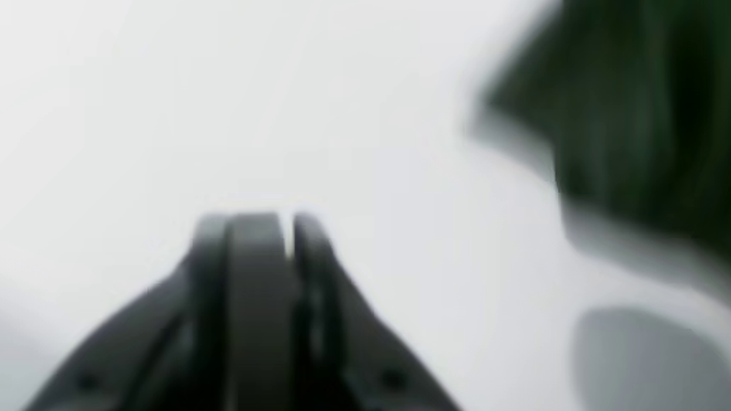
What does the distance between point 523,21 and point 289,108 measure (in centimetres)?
7.8

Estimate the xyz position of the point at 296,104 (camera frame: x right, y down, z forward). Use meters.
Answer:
(-0.024, -0.033, 0.261)

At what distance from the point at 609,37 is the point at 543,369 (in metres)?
0.098

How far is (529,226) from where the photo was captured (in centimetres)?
23.6

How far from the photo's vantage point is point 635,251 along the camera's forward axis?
225 millimetres

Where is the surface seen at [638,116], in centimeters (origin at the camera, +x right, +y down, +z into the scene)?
(6.2, -2.0, 19.6)

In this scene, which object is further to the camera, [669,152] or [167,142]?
[167,142]

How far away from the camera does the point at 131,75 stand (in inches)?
11.37

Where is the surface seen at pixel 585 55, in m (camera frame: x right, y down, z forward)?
(0.051, -0.035, 0.199)

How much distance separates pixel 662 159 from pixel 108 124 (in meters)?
0.201

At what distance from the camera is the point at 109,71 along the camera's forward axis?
0.294 m

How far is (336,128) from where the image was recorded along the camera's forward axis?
0.838ft

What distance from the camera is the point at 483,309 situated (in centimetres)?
24.5

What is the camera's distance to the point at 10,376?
1.204ft

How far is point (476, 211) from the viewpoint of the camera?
0.242m

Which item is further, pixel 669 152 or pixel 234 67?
pixel 234 67

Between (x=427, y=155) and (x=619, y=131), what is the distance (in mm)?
62

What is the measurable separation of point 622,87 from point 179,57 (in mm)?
152

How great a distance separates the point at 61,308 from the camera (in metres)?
0.335

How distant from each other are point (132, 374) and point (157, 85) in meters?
0.219
